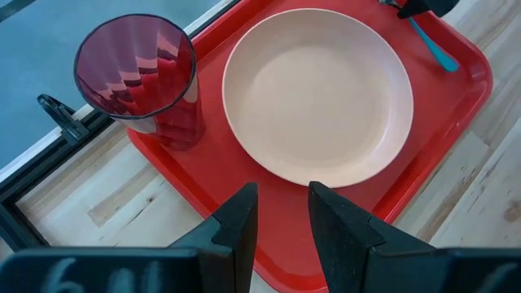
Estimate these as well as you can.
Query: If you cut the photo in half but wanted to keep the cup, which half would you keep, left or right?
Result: left
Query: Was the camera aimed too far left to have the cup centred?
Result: no
